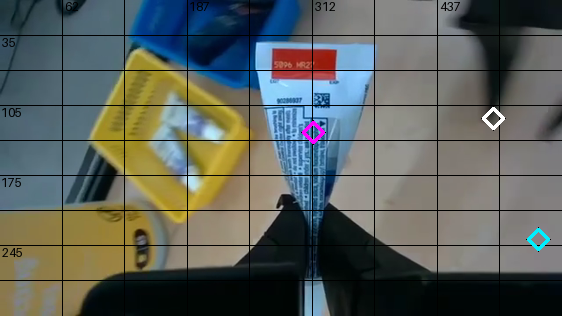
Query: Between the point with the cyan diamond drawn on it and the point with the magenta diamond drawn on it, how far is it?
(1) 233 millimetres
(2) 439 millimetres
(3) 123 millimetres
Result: 1
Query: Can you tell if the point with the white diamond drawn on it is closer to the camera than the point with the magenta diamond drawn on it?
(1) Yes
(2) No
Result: 2
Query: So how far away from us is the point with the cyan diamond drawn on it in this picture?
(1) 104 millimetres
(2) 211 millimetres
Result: 2
